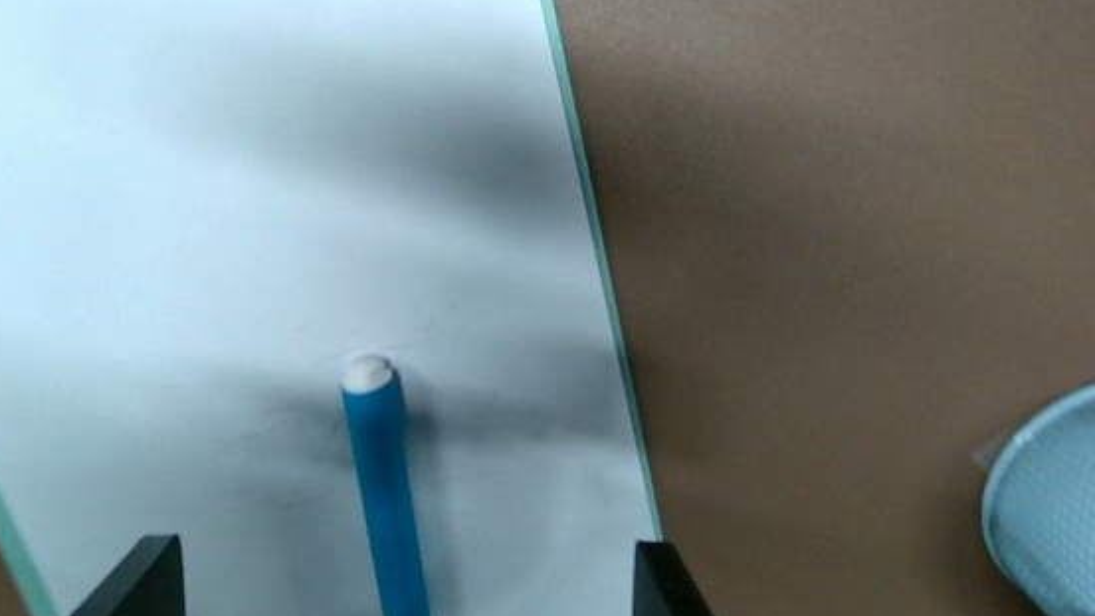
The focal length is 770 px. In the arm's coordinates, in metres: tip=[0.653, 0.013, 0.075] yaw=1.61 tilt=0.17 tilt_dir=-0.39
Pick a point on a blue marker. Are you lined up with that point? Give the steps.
Blue marker: pixel (371, 381)
Spot straight below the gripper: (445, 410)
Error right in the image ≈ -0.021 m
Error up in the image ≈ 0.013 m
Image right, in the arm's axes = (cos(yaw), sin(yaw)) = (cos(1.61), sin(1.61)) = (-0.039, 0.999)
Image up, in the arm's axes = (-sin(yaw), cos(yaw)) = (-0.999, -0.039)
Move = error right × image right + error up × image up = -0.021 × (-0.039, 0.999) + 0.013 × (-0.999, -0.039) = (-0.012, -0.021) m
Target = tip + move = (0.653, 0.013) + (-0.012, -0.021) = (0.641, -0.008) m
Length of the move = √((-0.012)² + (-0.021)²) = 0.024 m
Lined up (within 0.02 m)? 0.024 ≥ 0.02, so no
